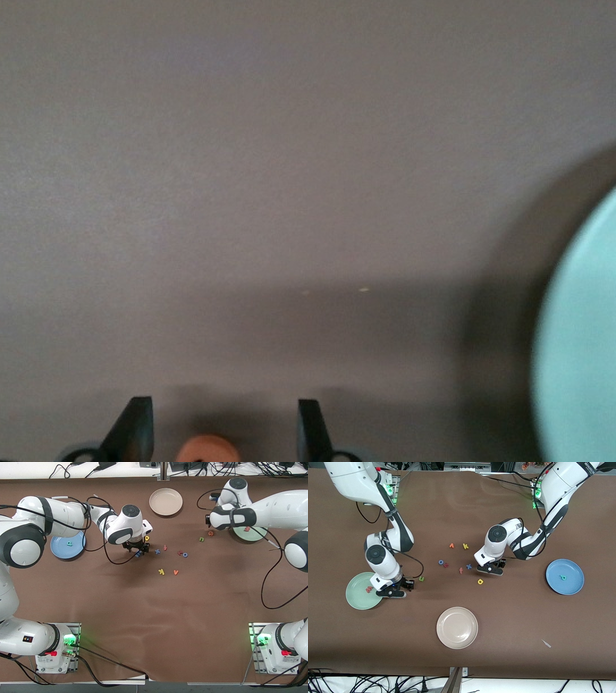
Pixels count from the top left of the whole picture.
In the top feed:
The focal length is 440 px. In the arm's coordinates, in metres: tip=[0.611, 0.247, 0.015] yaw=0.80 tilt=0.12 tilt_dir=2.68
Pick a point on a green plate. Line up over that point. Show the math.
Green plate: pixel (582, 374)
Spot straight below the gripper: (231, 406)
Error right in the image ≈ 0.138 m
Error up in the image ≈ 0.014 m
Image right, in the arm's axes = (cos(yaw), sin(yaw)) = (cos(0.80), sin(0.80)) = (0.697, 0.717)
Image up, in the arm's axes = (-sin(yaw), cos(yaw)) = (-0.717, 0.697)
Move = error right × image right + error up × image up = 0.138 × (0.697, 0.717) + 0.014 × (-0.717, 0.697) = (0.086, 0.109) m
New position = tip + move = (0.611, 0.247) + (0.086, 0.109) = (0.697, 0.356) m
Length of the move = √(0.086² + 0.109²) = 0.139 m
Lined up before moving (within 0.02 m)? 0.139 ≥ 0.02, so no
